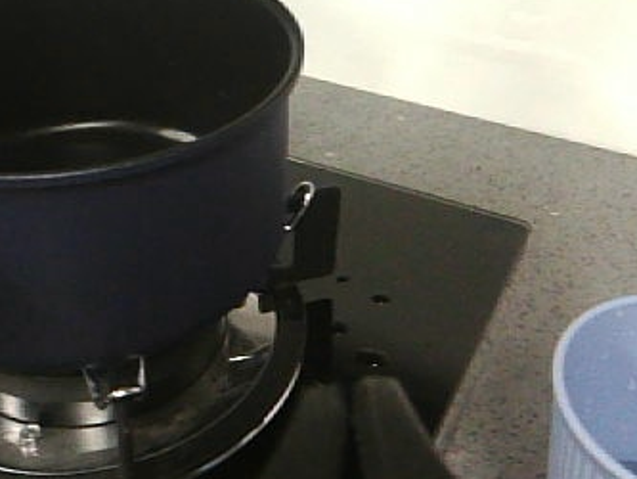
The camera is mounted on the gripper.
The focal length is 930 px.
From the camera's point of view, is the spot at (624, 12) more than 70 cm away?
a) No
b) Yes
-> a)
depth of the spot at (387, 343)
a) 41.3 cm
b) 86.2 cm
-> a)
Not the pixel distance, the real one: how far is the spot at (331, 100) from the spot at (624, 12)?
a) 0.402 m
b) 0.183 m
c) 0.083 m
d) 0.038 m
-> b)
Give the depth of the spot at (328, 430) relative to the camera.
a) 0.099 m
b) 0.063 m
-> a)
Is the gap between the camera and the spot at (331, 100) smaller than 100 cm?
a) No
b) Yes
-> b)
